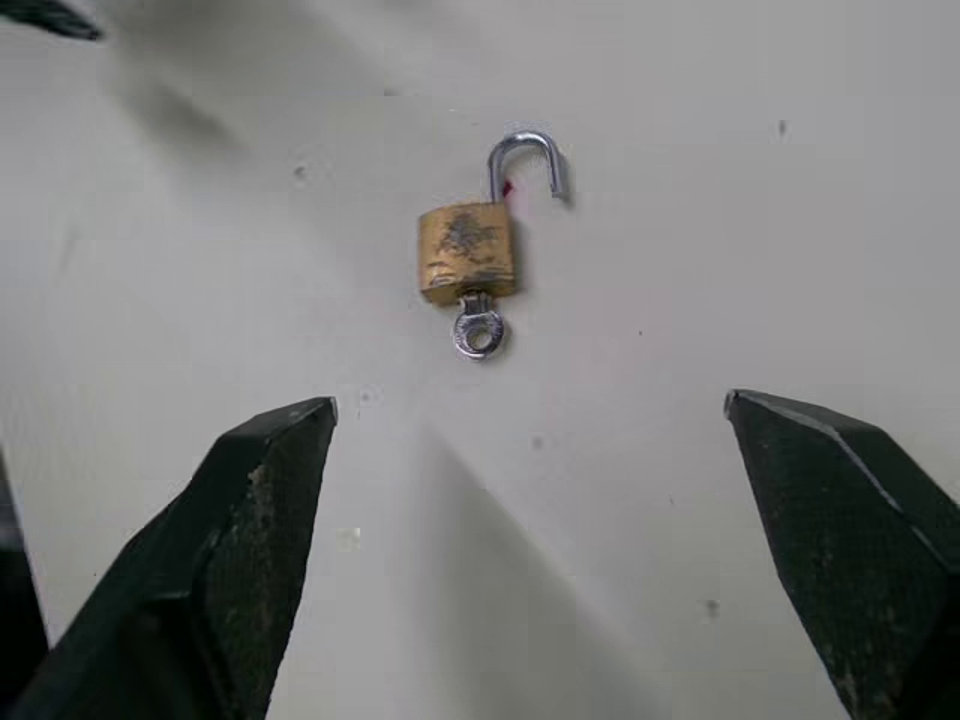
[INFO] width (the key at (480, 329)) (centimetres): 1.2
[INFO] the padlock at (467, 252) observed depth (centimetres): 14.2
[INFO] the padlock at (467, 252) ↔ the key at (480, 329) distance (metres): 0.019
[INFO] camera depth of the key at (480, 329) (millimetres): 144
